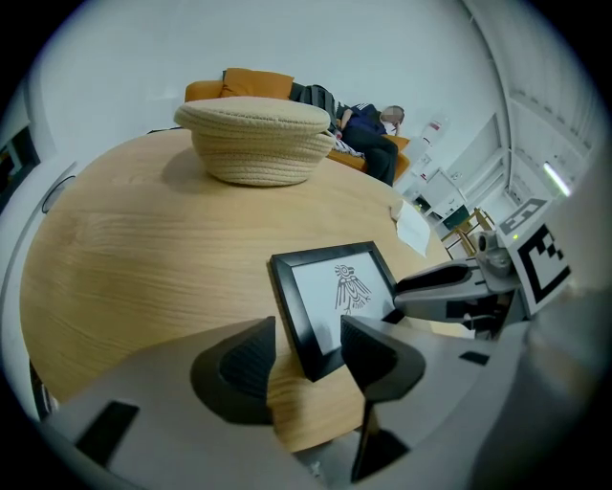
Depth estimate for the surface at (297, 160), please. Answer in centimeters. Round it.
19
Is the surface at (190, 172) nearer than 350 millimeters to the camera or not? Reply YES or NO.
YES.
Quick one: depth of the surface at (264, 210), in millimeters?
172
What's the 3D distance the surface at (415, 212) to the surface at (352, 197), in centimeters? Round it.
18
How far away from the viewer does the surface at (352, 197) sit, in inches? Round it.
11
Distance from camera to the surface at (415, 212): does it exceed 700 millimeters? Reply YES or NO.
NO.
